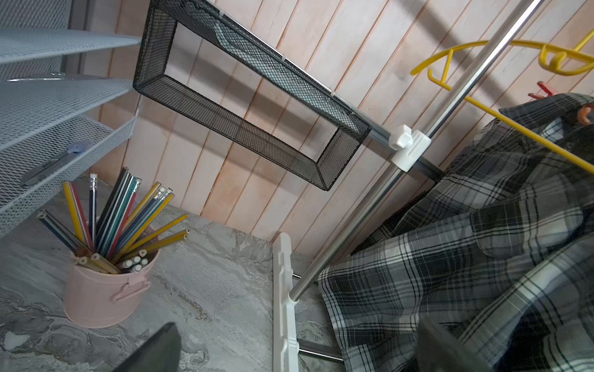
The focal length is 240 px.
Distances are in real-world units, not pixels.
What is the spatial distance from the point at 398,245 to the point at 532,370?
0.21 meters

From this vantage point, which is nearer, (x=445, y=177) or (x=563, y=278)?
(x=563, y=278)

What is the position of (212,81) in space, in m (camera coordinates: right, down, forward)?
(-0.162, -0.186, 0.467)

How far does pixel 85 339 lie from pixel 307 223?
47.1 cm

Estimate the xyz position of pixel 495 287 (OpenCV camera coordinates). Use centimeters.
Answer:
(26.6, 12.8, 31.7)

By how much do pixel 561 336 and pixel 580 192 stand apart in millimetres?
160

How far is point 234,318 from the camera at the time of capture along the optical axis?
43.4cm

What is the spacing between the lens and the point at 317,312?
1.792 feet

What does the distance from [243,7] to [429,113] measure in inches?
17.14

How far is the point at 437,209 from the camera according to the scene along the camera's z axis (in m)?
0.45

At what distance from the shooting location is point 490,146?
440 mm

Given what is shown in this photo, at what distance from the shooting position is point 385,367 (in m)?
0.42

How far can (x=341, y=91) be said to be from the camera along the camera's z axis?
50.2cm

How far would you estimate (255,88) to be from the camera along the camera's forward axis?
482 mm

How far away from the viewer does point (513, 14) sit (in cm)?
26.8

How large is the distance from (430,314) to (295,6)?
53.2 cm

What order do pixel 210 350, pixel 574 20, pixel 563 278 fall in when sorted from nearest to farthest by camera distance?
pixel 563 278 → pixel 210 350 → pixel 574 20

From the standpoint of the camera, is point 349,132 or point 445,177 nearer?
point 349,132

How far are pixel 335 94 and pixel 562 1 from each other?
0.47 meters

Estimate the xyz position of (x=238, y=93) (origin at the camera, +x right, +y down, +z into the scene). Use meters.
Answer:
(-0.117, -0.171, 0.481)

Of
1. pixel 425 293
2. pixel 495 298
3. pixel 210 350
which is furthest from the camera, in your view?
pixel 425 293

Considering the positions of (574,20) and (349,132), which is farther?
(574,20)

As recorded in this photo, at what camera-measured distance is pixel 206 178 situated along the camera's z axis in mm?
560
